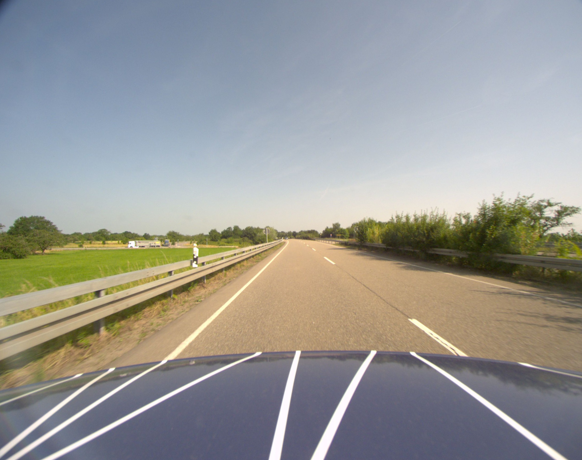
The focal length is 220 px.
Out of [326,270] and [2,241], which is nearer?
[326,270]

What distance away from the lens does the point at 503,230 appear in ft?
25.2

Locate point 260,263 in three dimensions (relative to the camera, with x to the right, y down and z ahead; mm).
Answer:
(-1946, 2139, 14315)

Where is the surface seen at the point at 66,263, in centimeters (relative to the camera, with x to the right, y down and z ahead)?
(-5058, 774, 5214)

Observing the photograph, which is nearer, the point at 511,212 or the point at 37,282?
the point at 511,212

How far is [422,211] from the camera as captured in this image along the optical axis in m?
12.9

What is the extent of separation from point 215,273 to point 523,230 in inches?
428

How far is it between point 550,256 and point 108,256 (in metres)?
92.7

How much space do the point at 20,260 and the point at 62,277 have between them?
42.6 meters

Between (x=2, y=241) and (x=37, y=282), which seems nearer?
(x=37, y=282)

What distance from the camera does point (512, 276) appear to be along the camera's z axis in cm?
755

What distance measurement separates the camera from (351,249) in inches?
922

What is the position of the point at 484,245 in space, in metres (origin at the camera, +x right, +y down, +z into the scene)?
(7.51, 0.61, 8.31)

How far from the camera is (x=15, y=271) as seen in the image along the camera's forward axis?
39.3m

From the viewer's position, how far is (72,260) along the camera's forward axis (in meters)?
59.5

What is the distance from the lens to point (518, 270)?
7179 mm

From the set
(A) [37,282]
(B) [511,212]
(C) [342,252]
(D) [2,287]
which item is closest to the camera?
(B) [511,212]

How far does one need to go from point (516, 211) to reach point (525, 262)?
7.07 feet

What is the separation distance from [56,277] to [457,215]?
4848cm

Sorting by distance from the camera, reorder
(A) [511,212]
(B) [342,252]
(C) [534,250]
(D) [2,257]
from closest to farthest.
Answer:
(C) [534,250], (A) [511,212], (B) [342,252], (D) [2,257]

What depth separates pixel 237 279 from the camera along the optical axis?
29.5ft

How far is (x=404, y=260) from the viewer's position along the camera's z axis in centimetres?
1318

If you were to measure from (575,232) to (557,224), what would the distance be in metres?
40.8
